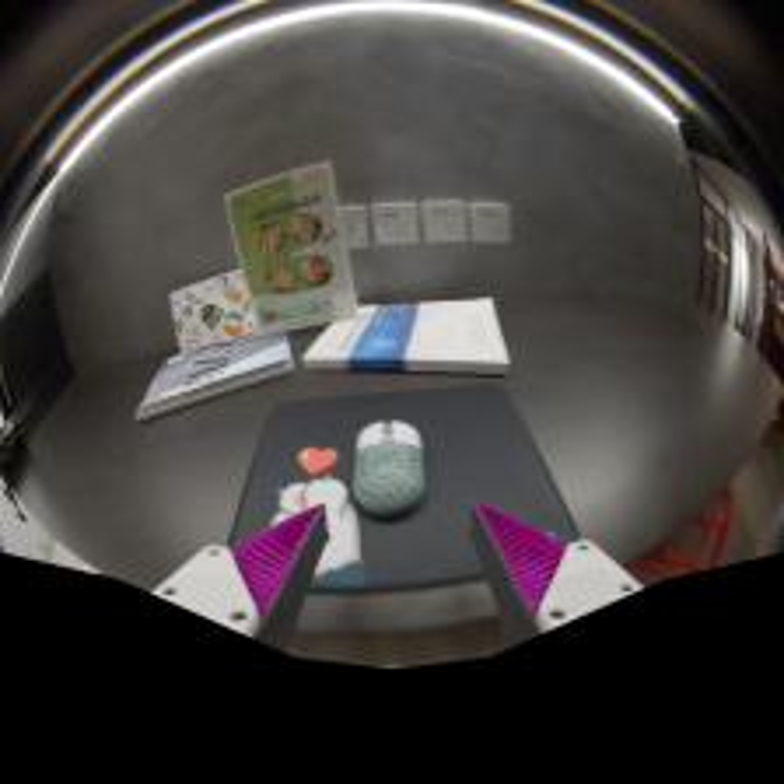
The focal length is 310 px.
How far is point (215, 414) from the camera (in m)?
0.386
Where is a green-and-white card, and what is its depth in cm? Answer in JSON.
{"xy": [288, 229], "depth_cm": 47.6}
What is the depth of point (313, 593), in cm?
18.5
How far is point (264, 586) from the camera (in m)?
0.082
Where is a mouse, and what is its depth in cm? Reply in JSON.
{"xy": [390, 481], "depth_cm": 23.8}
